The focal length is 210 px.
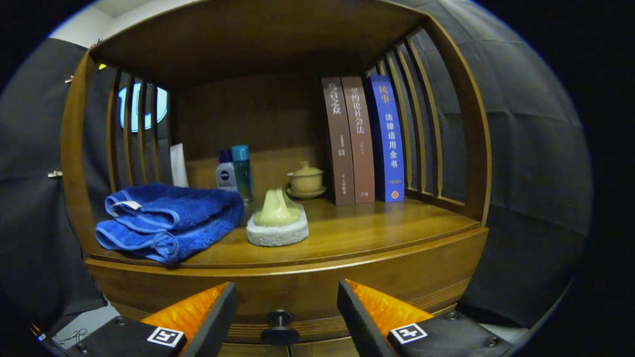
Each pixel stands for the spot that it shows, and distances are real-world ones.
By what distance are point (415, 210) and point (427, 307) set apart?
16.6 cm

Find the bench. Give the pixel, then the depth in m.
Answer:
(373, 227), 0.253 m

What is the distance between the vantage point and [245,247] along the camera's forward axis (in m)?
0.212

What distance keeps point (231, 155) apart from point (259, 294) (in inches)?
14.13

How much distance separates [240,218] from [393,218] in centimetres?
22.4

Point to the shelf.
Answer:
(256,29)

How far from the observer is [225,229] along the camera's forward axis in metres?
0.251

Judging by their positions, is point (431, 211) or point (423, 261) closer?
point (423, 261)

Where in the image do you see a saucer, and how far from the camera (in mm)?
[307, 196], 426 mm

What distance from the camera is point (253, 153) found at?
0.497 metres

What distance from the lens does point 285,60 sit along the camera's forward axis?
1.367 ft

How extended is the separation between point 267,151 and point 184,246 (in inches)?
14.30

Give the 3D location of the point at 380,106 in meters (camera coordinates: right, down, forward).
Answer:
(0.114, -0.148, 0.349)

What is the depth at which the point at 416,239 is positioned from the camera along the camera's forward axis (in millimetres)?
201

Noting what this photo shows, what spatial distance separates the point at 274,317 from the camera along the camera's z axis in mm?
156

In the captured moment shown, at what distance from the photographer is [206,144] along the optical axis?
47.8cm

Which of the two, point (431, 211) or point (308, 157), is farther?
point (308, 157)

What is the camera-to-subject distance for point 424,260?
0.602 ft

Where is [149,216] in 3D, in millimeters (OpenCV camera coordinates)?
(-202, 48, 195)

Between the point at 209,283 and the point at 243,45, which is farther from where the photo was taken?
the point at 243,45
